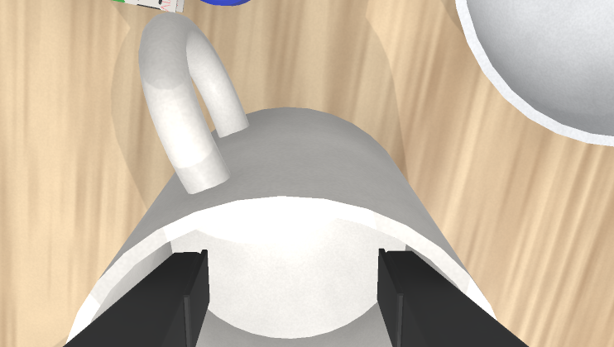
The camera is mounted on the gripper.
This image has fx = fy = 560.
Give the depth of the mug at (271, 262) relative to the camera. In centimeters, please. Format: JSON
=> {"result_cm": 20.3}
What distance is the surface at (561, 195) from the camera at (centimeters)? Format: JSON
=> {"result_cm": 20.3}
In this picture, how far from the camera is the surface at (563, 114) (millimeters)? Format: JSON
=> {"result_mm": 172}
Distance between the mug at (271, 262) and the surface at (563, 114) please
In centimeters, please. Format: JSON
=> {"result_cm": 10.9}
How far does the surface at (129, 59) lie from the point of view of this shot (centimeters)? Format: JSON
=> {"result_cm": 18.5}
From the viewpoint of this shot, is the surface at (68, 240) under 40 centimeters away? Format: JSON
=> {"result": true}
